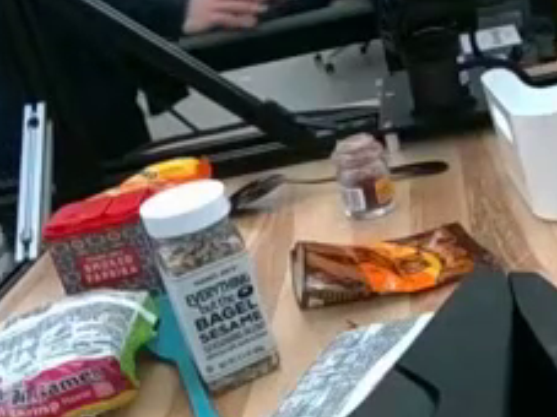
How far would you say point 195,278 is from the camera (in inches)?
17.06

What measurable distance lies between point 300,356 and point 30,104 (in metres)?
0.451

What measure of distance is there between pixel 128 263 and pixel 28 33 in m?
0.319

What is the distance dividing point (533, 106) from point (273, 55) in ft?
2.464

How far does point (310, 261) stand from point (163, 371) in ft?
0.357

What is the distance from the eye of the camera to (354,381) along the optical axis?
354 millimetres

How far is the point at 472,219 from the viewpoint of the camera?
1.852 ft

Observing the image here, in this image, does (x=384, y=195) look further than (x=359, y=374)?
Yes

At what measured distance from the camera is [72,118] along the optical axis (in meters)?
0.809

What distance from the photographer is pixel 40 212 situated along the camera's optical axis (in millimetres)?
756

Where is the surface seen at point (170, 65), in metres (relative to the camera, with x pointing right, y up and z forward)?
(-0.097, 0.135, 0.773)

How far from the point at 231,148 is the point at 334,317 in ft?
1.187

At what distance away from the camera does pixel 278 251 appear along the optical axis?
0.606 m

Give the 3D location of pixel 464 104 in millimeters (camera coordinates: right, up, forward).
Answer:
(177, 99, 734)

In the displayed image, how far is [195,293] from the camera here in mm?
437

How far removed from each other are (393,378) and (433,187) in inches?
22.74

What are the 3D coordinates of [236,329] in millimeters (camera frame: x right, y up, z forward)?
(-20, -66, 450)

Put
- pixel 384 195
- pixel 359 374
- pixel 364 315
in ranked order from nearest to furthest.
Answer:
pixel 359 374, pixel 364 315, pixel 384 195

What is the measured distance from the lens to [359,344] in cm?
38.9

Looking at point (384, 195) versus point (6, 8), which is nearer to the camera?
point (384, 195)

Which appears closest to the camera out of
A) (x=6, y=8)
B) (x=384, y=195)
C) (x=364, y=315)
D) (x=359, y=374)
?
(x=359, y=374)

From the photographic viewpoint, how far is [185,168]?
27.43 inches
